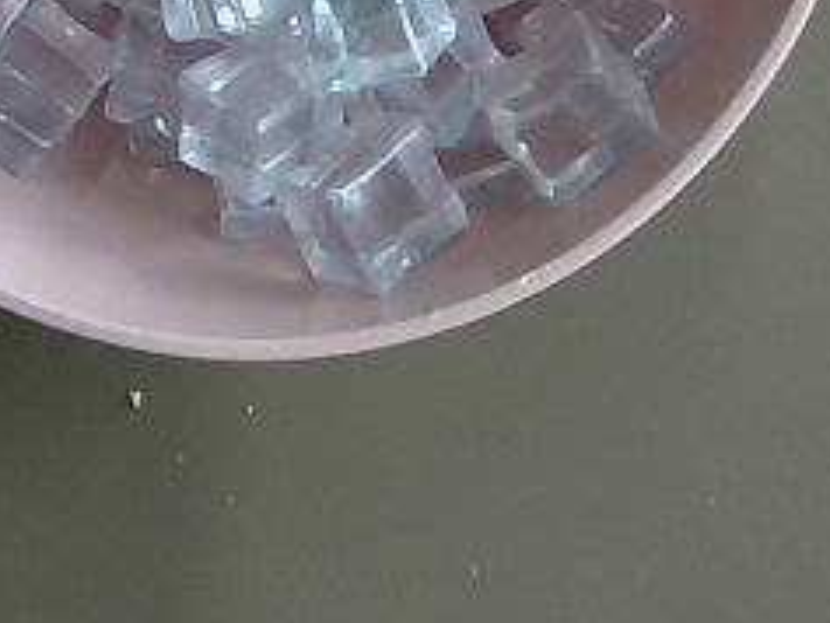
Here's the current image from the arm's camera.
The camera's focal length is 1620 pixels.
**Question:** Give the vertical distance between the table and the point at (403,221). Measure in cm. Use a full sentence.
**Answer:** Relative to the table, the height of the point at (403,221) is 7.6 centimeters.

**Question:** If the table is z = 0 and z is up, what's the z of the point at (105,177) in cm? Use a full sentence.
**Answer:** Relative to the table, the height of the point at (105,177) is 4.7 centimeters.

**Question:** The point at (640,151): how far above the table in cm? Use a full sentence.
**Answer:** The point at (640,151) is 8.0 centimeters above the table.

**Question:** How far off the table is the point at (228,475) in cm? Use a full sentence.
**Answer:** The point at (228,475) is 0.0 centimeters above the table.

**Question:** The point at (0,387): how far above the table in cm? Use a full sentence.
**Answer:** Measured up from the table, the point at (0,387) is at 0.0 centimeters.

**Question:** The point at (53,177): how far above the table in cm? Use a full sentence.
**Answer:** Relative to the table, the height of the point at (53,177) is 5.4 centimeters.

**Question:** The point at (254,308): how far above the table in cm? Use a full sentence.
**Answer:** Relative to the table, the height of the point at (254,308) is 8.1 centimeters.

